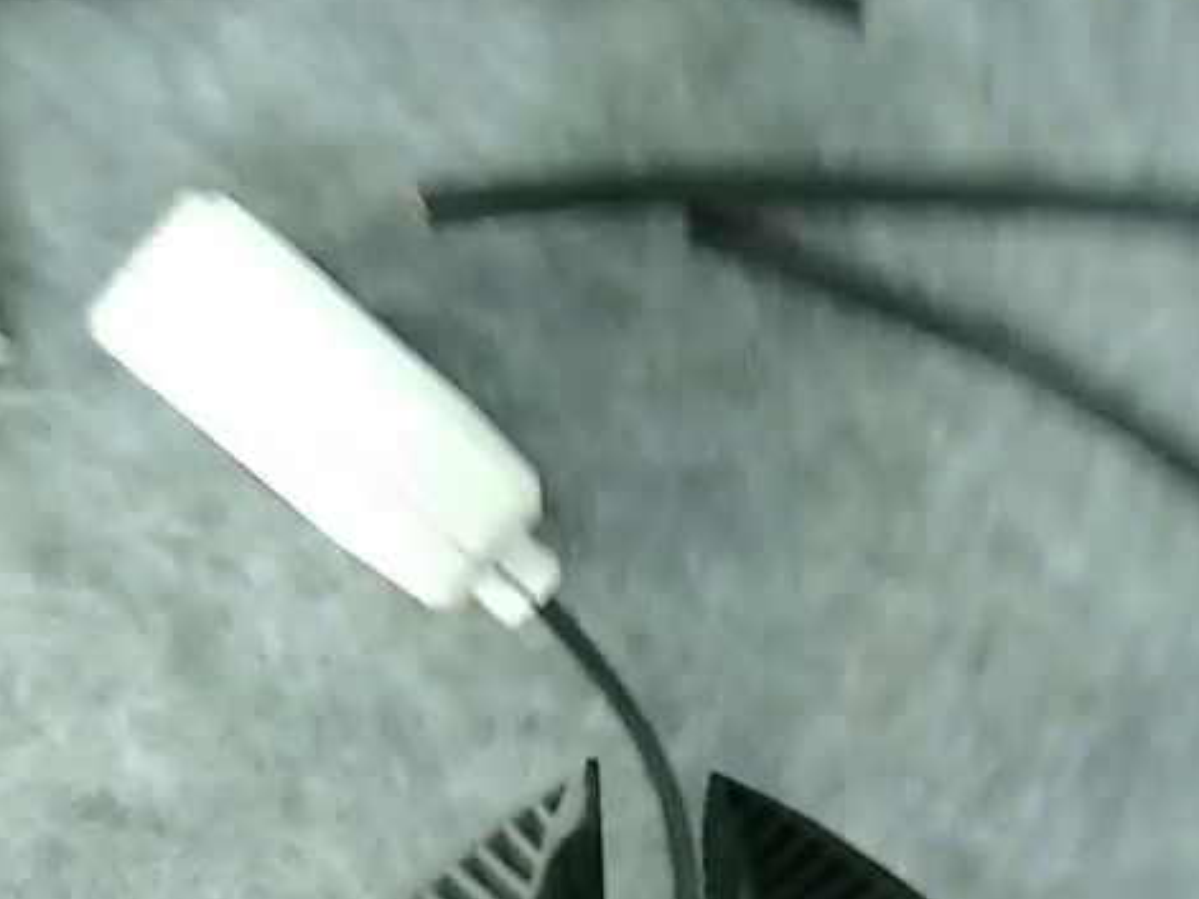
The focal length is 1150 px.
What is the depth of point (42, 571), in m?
0.14
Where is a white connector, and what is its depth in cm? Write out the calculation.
Pixel: (217, 314)
Opposite edges: (140, 250), (551, 592)
Size in the image = √((551 - 140)² + (592 - 250)²) = 535 px
Actual size ≈ 5.6 cm
Distance = focal length × actual size / size in the image = 1150 × 5.6 / 535 = 12.0 cm
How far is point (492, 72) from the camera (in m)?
0.13
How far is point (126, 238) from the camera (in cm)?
13.3
